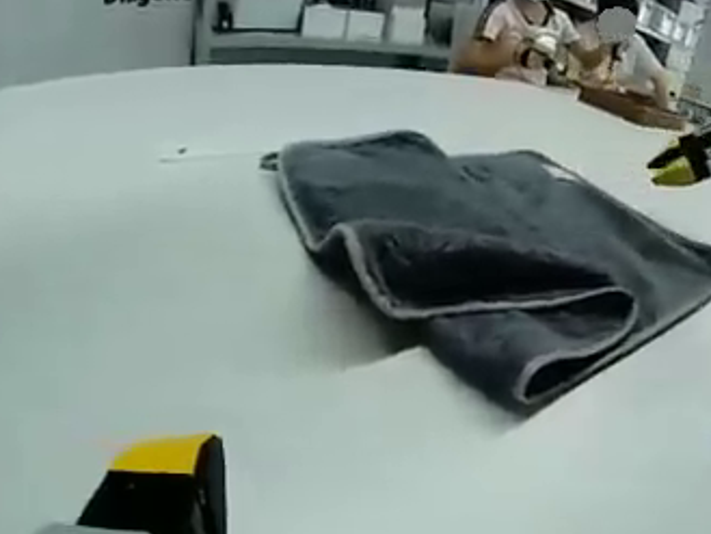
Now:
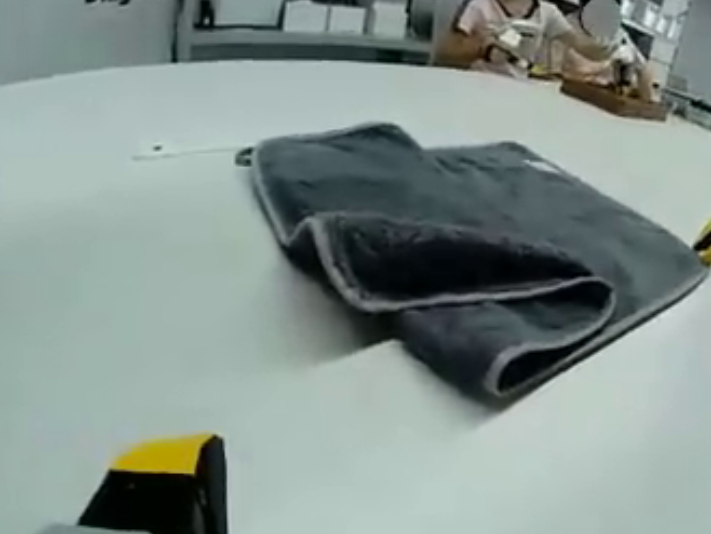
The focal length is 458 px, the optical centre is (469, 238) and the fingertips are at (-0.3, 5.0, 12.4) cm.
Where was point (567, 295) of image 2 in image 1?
[591, 304]
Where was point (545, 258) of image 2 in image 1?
[571, 268]
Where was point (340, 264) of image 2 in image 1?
[372, 272]
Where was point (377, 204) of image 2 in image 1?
[406, 211]
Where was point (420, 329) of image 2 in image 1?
[448, 337]
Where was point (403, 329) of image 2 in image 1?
[430, 337]
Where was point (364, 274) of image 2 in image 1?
[396, 282]
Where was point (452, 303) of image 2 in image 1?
[481, 311]
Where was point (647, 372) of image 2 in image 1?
[669, 382]
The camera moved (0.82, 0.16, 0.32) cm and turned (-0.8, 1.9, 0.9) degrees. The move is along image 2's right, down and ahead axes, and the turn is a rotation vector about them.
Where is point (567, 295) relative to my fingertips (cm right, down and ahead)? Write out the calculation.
In image 1: (591, 304)
Lens distortion: small
Corrected for the turn = (591, 304) rotated by (0.8, -1.9, -0.9) degrees = (576, 295)
Shift in x = 576 - 567 = 9 px, too small to triangulate
Estimated depth ~ 31.0 cm
Right of the camera = (x - centre x) * depth / focal length = (567 - 469) * 31.0 / 458 = 6.6 cm
Down from the camera = (y - centre y) * depth / focal length = (295 - 238) * 31.0 / 458 = 3.9 cm
From the fingertips = (right, down, depth) - fingertips = (6.6, 3.9, 31.0) - (-0.3, 5.0, 12.4) = (6.9, -1.1, 18.6) cm
Between the fingers? no
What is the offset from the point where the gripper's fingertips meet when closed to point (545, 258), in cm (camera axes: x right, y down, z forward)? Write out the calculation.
In image 1: (571, 268)
Lens distortion: too large to triangulate
Estimated depth ~ 31.0 cm
Right of the camera = (x - centre x) * depth / focal length = (545 - 469) * 31.0 / 458 = 5.1 cm
Down from the camera = (y - centre y) * depth / focal length = (258 - 238) * 31.0 / 458 = 1.4 cm
From the fingertips = (right, down, depth) - fingertips = (5.1, 1.4, 31.0) - (-0.3, 5.0, 12.4) = (5.4, -3.6, 18.6) cm
Between the fingers? no
